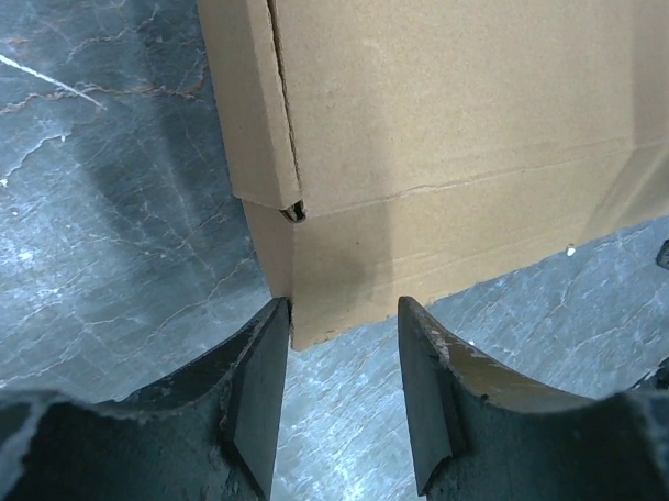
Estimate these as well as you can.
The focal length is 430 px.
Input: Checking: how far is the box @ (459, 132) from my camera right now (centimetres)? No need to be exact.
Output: 15 centimetres
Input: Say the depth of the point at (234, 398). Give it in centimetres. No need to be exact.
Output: 8 centimetres
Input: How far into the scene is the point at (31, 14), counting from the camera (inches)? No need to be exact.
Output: 5 inches
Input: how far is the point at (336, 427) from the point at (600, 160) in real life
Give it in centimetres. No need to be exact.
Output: 18 centimetres
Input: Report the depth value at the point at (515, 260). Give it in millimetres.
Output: 198 millimetres
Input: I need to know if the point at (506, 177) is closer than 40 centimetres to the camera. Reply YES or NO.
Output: YES
